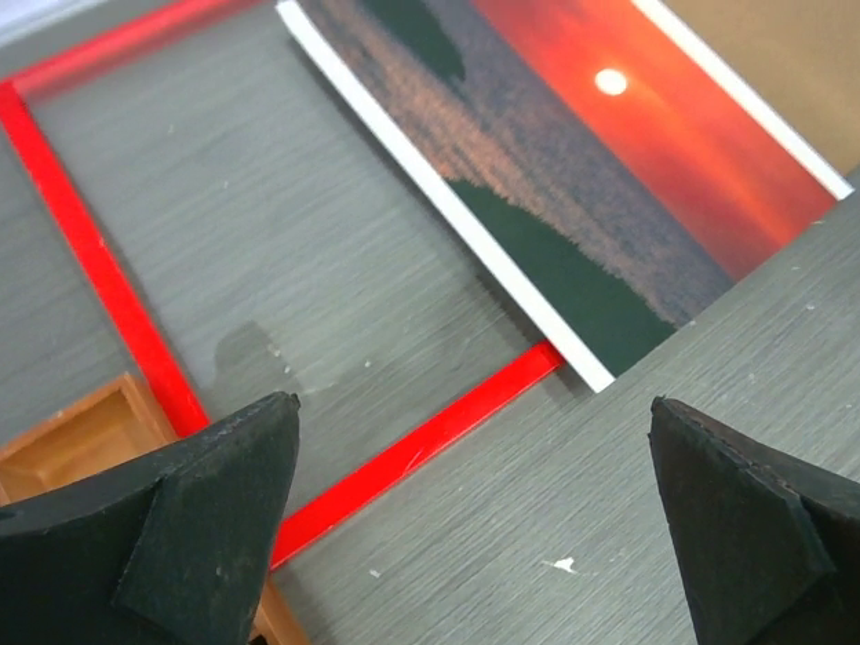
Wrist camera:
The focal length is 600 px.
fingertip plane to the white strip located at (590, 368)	6.0 inches
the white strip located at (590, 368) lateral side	Right
